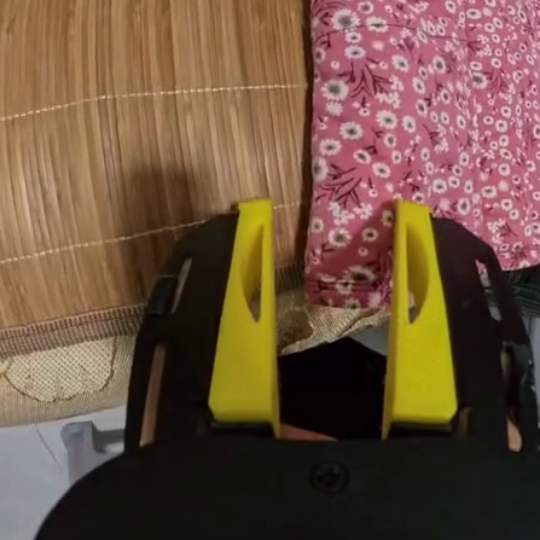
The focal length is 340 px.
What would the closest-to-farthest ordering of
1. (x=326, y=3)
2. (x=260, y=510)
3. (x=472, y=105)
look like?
(x=260, y=510)
(x=326, y=3)
(x=472, y=105)

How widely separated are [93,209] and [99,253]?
23 millimetres

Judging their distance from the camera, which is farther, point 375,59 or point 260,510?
point 375,59

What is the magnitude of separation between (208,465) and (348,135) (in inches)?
6.24

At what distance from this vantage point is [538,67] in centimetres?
21.4

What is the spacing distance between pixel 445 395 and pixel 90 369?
7.48 inches

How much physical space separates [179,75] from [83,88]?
0.172ft

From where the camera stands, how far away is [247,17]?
16.7cm

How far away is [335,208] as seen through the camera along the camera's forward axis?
0.550 feet

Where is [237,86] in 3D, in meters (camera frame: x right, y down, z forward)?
(-0.021, -0.103, 0.176)

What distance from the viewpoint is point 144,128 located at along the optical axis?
16.5 centimetres

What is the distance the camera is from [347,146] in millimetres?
165

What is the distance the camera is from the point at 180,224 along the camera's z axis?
0.183 meters

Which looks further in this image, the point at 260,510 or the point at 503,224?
the point at 503,224

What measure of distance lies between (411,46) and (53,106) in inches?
7.96

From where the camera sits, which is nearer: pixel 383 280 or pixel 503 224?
pixel 383 280

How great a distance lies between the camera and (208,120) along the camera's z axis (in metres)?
0.176

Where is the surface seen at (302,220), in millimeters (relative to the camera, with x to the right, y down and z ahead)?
(20, -30, 206)

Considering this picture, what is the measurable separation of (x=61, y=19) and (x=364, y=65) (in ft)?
0.556

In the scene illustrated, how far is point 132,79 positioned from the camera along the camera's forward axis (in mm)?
156

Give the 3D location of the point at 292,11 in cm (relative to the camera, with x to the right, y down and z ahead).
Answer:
(0.9, -16.1, 17.4)

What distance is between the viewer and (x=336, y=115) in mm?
166

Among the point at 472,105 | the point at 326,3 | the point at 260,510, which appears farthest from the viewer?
the point at 472,105
